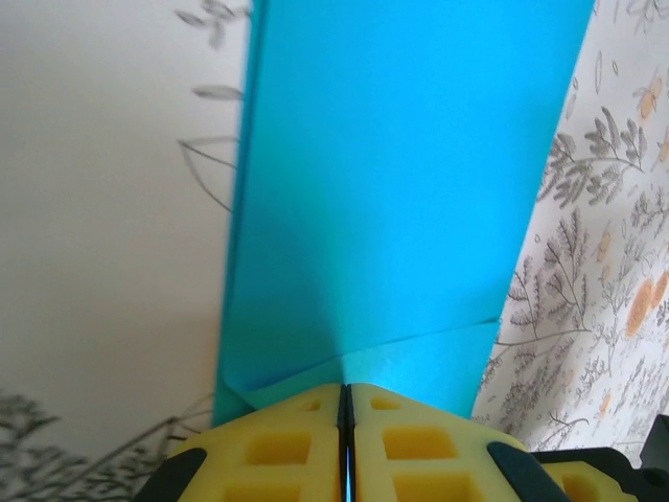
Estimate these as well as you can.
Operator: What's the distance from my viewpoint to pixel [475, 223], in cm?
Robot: around 11.0 centimetres
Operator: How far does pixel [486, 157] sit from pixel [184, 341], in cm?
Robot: around 8.4 centimetres
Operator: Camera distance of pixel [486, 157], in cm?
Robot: around 10.5 centimetres
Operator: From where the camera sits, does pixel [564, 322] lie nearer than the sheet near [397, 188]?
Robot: no
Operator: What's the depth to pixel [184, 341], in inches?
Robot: around 2.6 inches
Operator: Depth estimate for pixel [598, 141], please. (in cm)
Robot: around 15.0 centimetres
